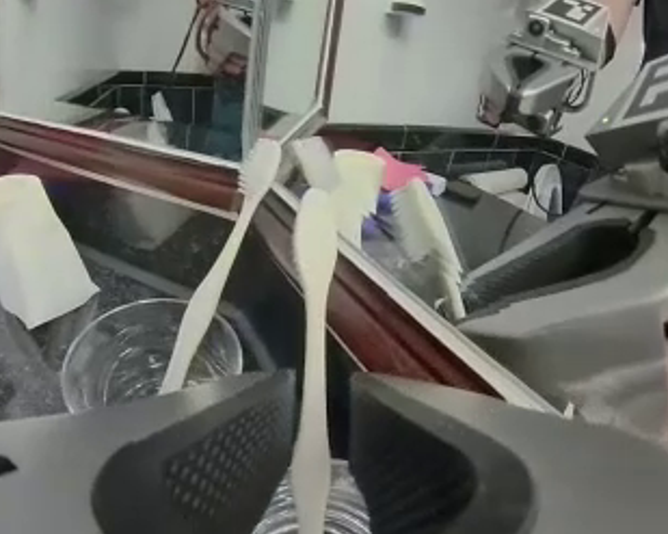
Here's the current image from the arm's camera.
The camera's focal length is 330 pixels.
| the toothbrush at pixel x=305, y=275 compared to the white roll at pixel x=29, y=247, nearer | toothbrush |
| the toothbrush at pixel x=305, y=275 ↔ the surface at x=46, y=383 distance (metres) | 0.218 |
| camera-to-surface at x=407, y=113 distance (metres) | 0.661 |
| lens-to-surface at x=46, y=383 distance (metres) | 0.184 |
